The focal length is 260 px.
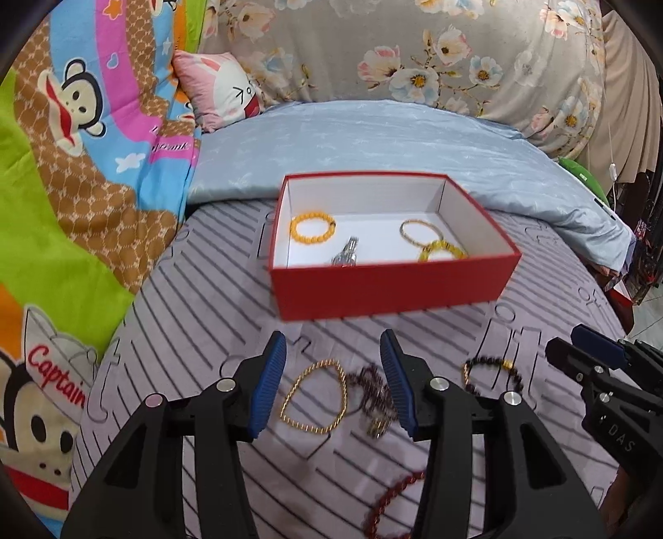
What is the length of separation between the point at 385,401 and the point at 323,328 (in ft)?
0.27

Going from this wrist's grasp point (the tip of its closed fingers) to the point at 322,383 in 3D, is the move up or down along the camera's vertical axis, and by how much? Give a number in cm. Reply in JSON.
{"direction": "down", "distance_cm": 5.3}

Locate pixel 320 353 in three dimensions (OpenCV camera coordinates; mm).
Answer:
(-9, 69, 202)

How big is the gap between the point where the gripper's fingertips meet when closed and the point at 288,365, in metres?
0.08

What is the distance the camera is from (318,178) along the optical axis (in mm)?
319

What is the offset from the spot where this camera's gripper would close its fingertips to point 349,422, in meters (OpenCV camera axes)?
(0.013, 0.075, 0.029)

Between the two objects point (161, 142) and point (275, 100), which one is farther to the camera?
point (275, 100)

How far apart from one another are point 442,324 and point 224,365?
197mm

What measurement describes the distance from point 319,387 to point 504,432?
0.15 metres

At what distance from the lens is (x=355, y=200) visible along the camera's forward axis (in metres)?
0.34

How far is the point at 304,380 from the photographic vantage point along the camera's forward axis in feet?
0.60

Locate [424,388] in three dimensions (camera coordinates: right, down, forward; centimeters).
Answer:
(3.1, 4.0, 7.5)

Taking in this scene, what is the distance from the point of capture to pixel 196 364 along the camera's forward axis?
187 millimetres

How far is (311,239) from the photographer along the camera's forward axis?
1.011ft

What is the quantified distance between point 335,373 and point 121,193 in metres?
0.40

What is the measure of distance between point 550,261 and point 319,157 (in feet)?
1.41

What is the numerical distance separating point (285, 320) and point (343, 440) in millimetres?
115

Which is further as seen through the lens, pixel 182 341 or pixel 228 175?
pixel 228 175

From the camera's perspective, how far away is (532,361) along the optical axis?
0.585 feet

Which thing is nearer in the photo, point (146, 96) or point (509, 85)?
point (146, 96)

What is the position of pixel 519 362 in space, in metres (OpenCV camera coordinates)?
(0.177, 0.088, 0.180)

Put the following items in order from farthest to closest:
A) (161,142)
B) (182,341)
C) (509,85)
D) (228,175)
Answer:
(509,85) > (161,142) > (228,175) > (182,341)

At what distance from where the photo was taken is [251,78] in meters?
0.82

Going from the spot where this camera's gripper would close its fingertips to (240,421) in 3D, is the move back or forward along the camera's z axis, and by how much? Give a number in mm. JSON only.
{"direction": "back", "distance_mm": 68}

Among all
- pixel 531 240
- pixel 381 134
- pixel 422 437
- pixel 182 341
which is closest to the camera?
pixel 422 437

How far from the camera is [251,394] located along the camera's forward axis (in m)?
0.07

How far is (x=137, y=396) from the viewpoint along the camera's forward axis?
6.09 inches
